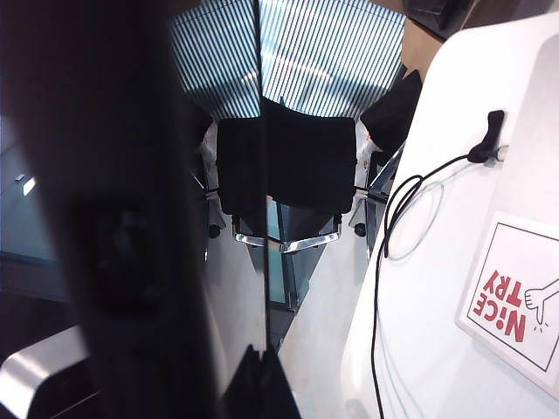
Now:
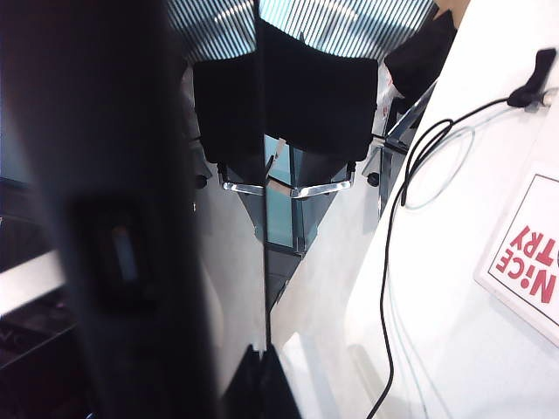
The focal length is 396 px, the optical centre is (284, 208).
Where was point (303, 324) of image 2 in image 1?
[301, 383]
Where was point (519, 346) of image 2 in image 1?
[503, 386]
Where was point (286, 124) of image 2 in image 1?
[271, 181]
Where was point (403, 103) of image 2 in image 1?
[382, 156]
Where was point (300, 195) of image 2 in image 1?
[289, 249]
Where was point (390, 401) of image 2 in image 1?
out of view
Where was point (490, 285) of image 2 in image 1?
[470, 329]
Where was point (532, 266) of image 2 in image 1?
[504, 308]
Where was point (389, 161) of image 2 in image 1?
[374, 211]
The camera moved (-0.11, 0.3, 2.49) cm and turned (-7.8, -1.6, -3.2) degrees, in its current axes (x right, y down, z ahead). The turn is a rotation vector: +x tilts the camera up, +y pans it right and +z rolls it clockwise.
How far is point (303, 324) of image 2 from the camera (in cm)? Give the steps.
Match in image 1: (301, 383)
Lens distortion: small
Corrected for the turn = (301, 383) rotated by (7.8, 1.6, 3.2) degrees = (303, 323)
Shift in y = 323 − 324 = -1 px, too small to triangulate
Depth ≈ 254.0 cm
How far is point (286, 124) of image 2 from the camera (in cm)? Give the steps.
Match in image 1: (271, 181)
Lens distortion: small
Corrected for the turn = (271, 181) rotated by (7.8, 1.6, 3.2) degrees = (285, 126)
Shift in y = 126 − 124 = 2 px, too small to triangulate
Depth ≈ 146.3 cm
